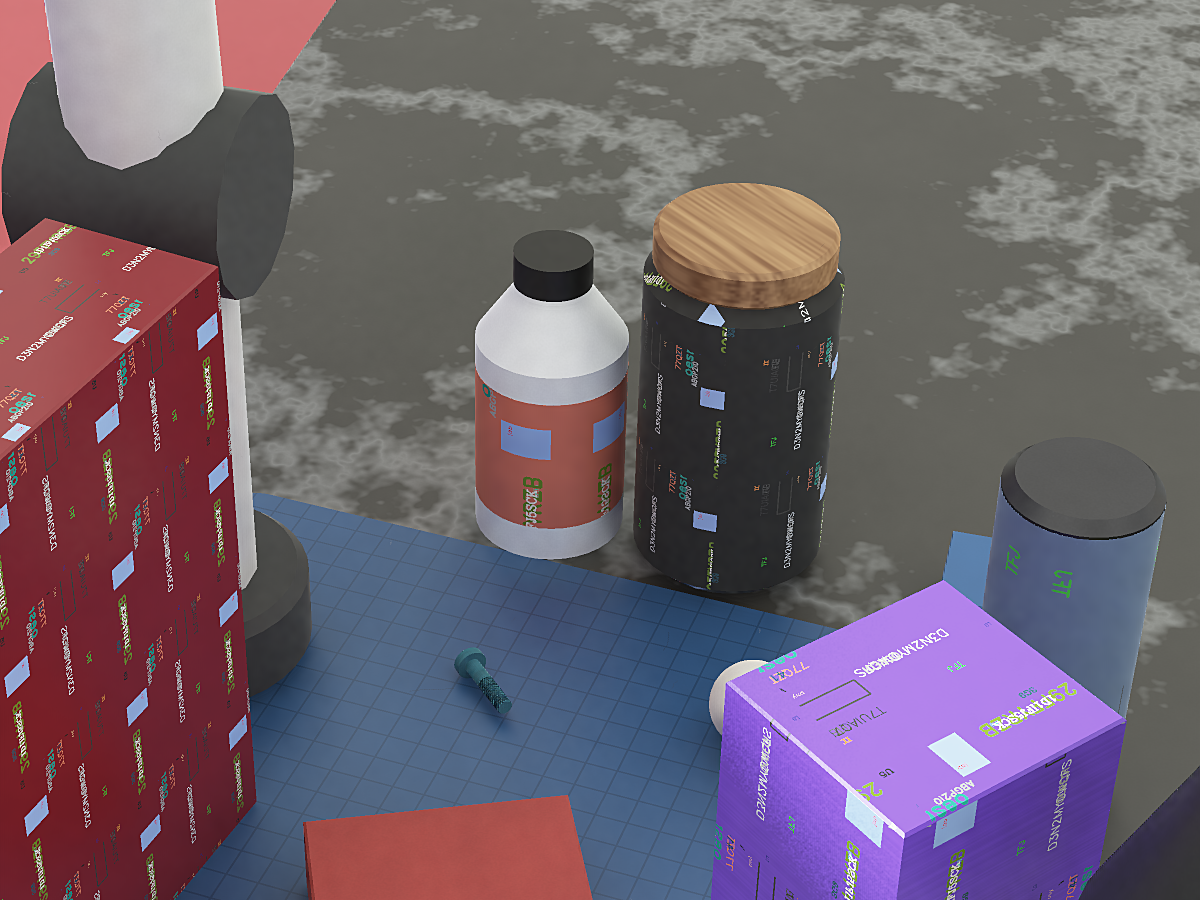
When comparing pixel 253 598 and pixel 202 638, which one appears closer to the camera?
pixel 202 638

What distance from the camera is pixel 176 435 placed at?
775 mm

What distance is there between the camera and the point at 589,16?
1.40 m

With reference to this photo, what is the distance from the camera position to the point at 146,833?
826mm

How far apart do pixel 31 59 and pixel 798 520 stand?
2416mm

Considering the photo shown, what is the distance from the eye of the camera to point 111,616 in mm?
768

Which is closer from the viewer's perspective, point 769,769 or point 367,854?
point 769,769

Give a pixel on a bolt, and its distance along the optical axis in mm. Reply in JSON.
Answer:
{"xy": [476, 671], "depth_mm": 944}

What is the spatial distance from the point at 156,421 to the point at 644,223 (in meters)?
0.49

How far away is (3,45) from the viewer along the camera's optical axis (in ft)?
10.63

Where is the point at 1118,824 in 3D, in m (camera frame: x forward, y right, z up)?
(0.900, 0.179, -0.129)

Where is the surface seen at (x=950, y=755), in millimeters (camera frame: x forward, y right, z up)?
(625, 84, -73)

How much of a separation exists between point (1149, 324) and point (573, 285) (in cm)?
32.6

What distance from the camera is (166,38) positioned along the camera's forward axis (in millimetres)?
795

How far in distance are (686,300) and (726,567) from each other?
11.3cm

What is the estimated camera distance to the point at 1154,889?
578 millimetres

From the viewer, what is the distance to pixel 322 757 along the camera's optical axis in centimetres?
91.7

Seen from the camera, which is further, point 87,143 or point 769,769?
point 87,143

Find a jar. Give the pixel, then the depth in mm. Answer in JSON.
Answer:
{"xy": [736, 386], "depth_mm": 934}
